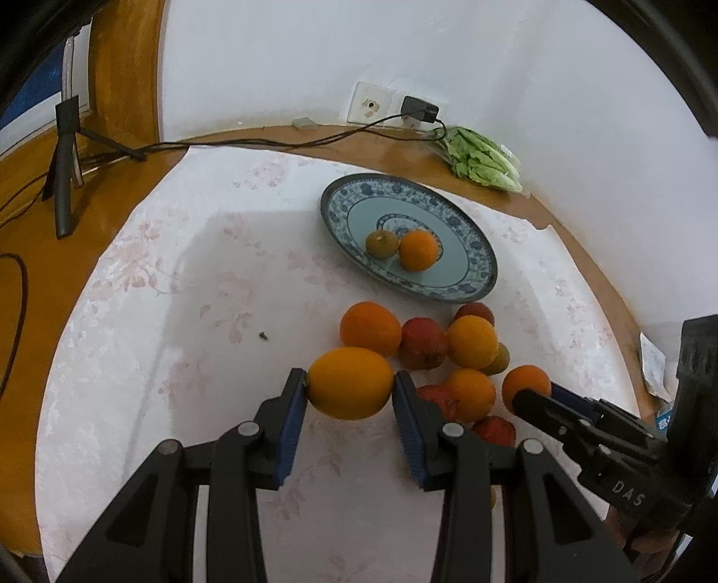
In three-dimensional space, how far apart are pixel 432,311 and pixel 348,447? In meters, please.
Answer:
0.119 meters
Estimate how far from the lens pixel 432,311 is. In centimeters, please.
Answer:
20.2 centimeters
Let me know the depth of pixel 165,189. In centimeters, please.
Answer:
21.3 centimeters
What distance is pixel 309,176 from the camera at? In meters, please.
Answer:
0.278 meters
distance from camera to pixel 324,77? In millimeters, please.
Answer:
337 millimeters
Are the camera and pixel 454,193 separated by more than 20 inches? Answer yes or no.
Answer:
No
